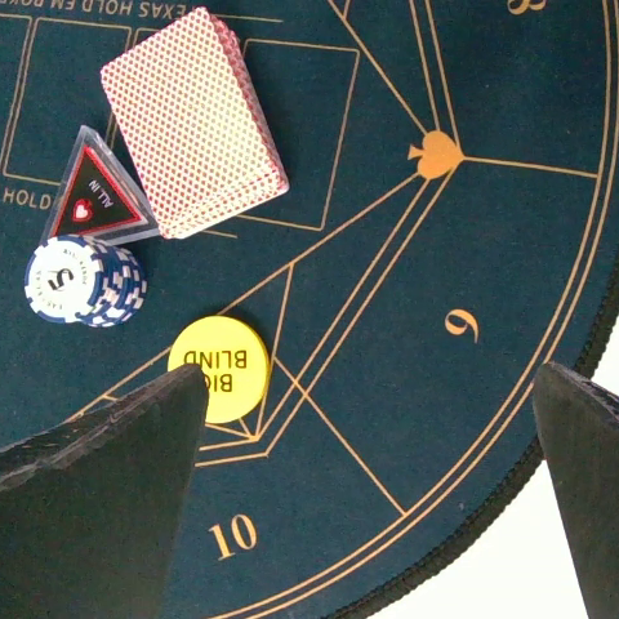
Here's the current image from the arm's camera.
60mm forward along the gripper axis — would that still leave it short of the yellow disc? (Y/N)
Y
my fingertips and the pink-red-backed card deck, less than 90mm apart? (Y/N)
N
I need to line up with the yellow disc. How far sideways? Roughly is fine.
Left 71mm
